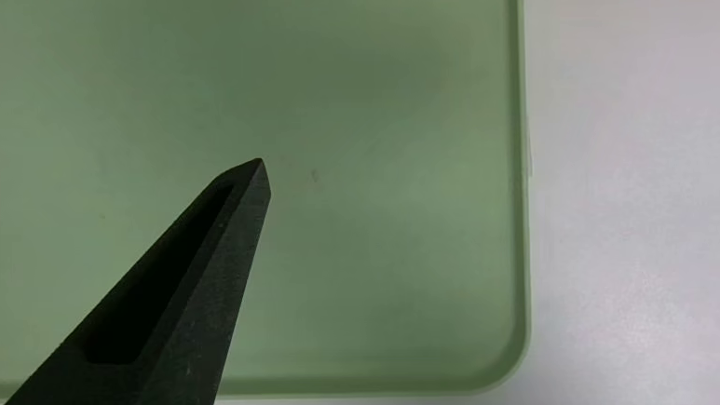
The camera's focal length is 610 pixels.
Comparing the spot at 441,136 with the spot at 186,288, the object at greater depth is the spot at 441,136.
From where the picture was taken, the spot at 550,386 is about 31cm away.
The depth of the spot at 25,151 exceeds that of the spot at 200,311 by 26cm.
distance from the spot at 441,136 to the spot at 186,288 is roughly 24cm
